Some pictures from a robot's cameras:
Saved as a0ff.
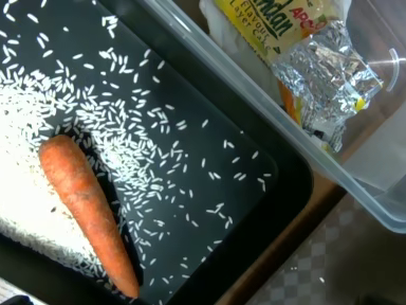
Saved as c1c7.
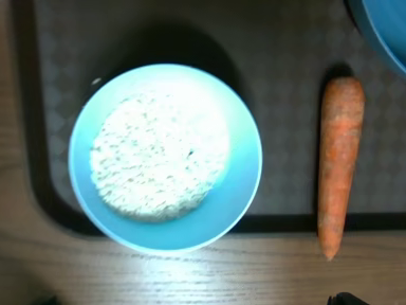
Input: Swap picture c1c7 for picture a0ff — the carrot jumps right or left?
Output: Left.
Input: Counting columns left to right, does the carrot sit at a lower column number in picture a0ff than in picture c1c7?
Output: Yes.
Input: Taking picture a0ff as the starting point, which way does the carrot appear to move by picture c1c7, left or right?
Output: Right.
